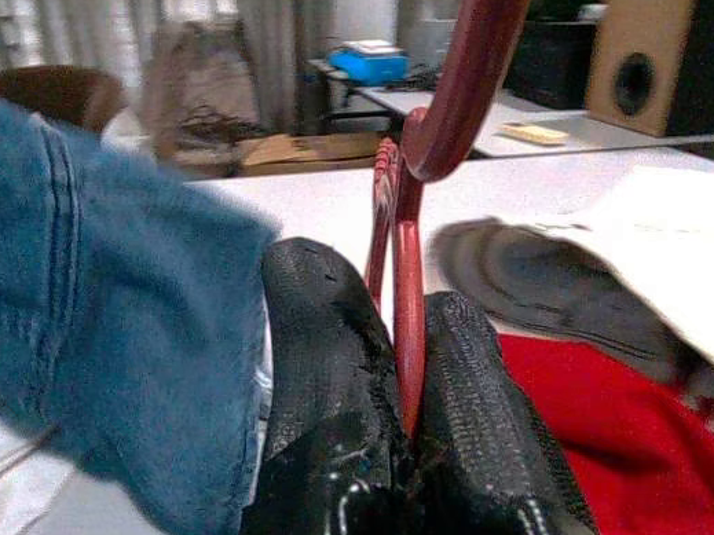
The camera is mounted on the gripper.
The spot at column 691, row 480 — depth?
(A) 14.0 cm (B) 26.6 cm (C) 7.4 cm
B
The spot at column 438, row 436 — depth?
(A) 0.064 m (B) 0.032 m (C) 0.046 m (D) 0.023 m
A
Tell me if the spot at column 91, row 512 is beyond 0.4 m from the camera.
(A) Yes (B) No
B
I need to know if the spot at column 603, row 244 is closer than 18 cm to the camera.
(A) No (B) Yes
A
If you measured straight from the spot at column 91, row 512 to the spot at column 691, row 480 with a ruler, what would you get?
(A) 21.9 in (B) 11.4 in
B
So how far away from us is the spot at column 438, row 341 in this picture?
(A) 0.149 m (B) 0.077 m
B
